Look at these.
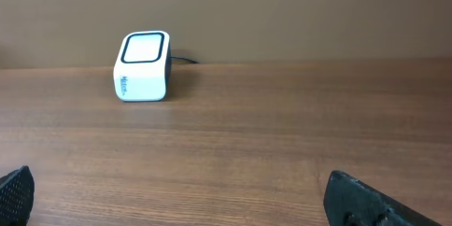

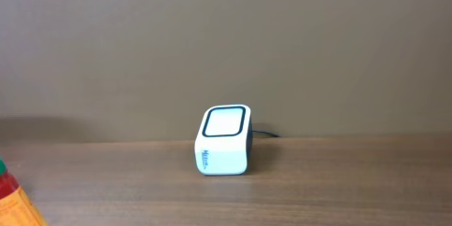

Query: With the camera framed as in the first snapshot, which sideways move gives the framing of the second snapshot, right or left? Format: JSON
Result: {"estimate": "left"}
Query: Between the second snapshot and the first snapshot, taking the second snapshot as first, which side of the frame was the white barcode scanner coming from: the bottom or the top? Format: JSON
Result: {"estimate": "the bottom"}
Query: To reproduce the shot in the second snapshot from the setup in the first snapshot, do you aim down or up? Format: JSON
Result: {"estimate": "up"}
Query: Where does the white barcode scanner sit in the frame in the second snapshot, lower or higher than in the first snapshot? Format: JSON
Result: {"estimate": "lower"}
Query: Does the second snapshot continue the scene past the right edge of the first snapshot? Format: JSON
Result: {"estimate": "no"}
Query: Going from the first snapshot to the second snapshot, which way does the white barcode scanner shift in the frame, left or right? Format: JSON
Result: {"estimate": "right"}
